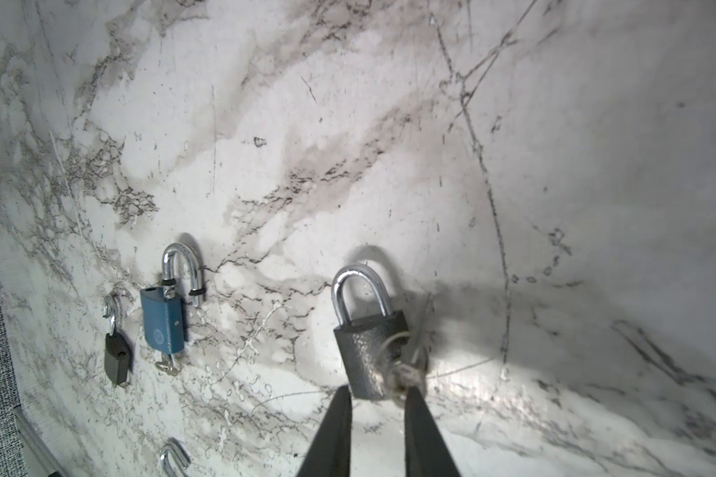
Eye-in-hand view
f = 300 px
[request] How far forward must the end effector still travel before its fingertips draw even with the grey padlock at (369, 356)? Report lengths in cm. Digits only.
[reply] 2.2
[request] Is the small silver key at (405, 371) left or right of the gripper, and by how much? Report lengths in cm.
[reply] right by 1.0
[request] how far sideways is the grey padlock at (369, 356) from the tool tip
Report lengths in cm.
[reply] left by 0.3
[request] After going 3 cm forward, am I still short of the small silver key at (405, 371)?
[reply] no
